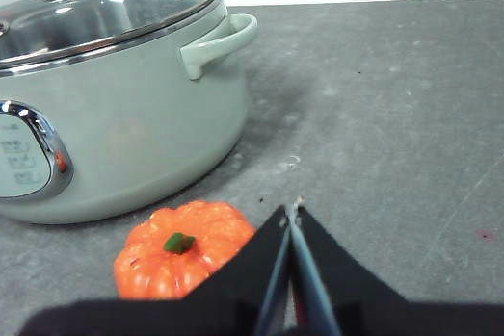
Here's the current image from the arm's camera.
Tool tip moves 30 cm along its heading. Still short of the pot near (111, 135) afterwards?
Answer:
no
Find the gripper-frame vertical offset from the pointing axis to the pumpkin near (179, 247). Roughly is fine.
Answer:
down: 7 cm
Is the pumpkin near (179, 247) located at the right of the gripper, in this picture?
Answer:
no
How far should you strafe to line up with the pot near (111, 135)? Roughly is fine.
Answer:
left: 12 cm
